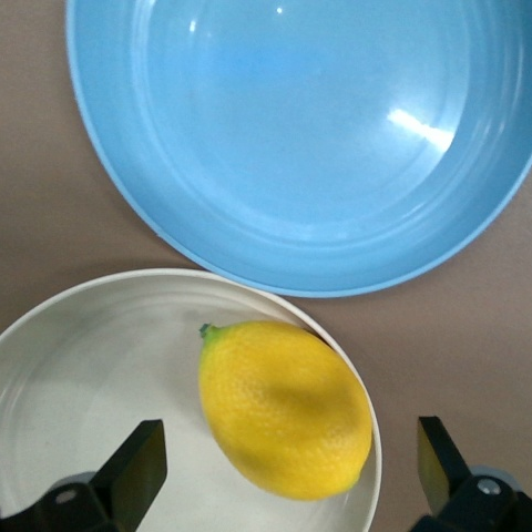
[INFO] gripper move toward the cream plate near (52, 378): 11.6 cm left, 0.3 cm up, 4.0 cm forward.
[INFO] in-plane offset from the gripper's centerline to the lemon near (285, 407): 0.3 cm left, 0.5 cm up.
